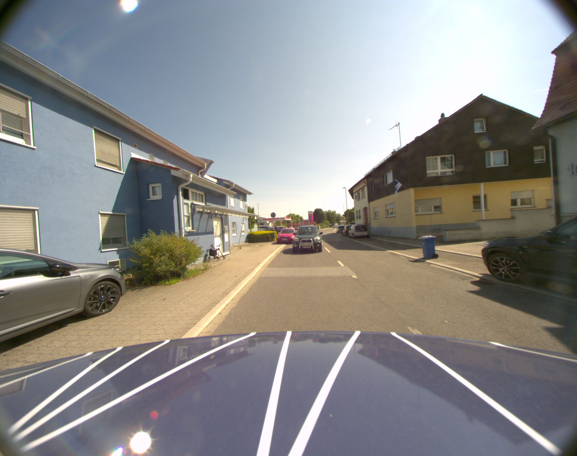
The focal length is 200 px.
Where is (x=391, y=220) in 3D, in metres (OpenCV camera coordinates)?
(10.13, -0.96, 20.13)

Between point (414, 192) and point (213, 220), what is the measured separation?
50.4 ft

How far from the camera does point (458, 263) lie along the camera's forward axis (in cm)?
779

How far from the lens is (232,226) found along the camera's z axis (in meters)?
18.9

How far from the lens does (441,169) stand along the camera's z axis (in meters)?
19.6

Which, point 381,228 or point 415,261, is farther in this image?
point 381,228

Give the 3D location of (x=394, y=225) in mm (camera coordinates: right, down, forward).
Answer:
(10109, -464, 19460)

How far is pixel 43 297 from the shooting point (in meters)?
2.98

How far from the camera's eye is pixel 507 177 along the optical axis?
15.5 m

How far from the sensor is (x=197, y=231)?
944 centimetres

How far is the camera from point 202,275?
24.5 feet

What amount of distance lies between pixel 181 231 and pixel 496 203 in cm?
2277

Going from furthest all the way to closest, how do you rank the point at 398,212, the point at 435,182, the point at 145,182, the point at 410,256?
the point at 398,212
the point at 435,182
the point at 410,256
the point at 145,182

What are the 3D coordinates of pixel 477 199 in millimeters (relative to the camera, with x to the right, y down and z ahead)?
(15718, -2565, 16980)

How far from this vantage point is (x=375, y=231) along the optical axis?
79.5 feet

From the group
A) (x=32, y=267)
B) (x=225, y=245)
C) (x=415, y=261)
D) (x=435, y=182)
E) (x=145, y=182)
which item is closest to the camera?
(x=32, y=267)

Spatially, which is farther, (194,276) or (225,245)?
(225,245)

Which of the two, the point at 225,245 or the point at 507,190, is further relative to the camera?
the point at 507,190

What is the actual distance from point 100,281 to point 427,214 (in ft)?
69.2

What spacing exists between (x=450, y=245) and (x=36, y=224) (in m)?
17.2

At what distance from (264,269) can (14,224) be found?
674 cm

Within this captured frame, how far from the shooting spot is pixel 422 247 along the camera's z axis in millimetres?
8639

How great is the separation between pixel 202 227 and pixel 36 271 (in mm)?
7019
